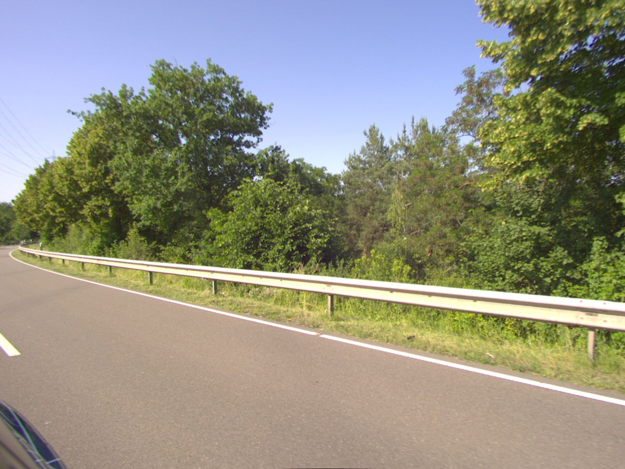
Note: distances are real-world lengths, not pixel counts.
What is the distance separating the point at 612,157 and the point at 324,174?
2962 centimetres

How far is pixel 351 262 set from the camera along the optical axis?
40.7 ft

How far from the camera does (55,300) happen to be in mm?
10139

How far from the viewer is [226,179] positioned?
19.8 metres

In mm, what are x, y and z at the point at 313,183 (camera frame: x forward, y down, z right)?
(19039, -2436, 68)

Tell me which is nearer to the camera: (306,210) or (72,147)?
(306,210)

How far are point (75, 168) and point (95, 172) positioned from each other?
5.50 ft

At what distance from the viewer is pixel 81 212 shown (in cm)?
2401

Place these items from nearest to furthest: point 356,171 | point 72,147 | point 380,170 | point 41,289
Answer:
point 41,289 < point 72,147 < point 380,170 < point 356,171

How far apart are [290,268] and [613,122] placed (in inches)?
372

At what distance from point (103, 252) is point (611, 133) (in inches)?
1065

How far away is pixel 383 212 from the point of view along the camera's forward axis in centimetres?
2878

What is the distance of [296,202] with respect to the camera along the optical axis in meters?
14.0

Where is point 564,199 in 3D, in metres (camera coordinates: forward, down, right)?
(7.36, -0.67, 4.91)

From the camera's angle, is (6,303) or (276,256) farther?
(276,256)

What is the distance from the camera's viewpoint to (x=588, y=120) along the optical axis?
18.7 feet

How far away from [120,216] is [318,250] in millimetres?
17207

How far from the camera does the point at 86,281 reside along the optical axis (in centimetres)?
1487

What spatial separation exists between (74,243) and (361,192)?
23.9 metres

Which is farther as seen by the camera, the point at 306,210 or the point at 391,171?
the point at 391,171

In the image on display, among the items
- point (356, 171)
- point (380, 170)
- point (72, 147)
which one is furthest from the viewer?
point (356, 171)

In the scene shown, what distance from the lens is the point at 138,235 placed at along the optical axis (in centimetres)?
2172

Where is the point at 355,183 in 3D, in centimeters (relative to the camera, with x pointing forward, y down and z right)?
(3149, -403, 351)
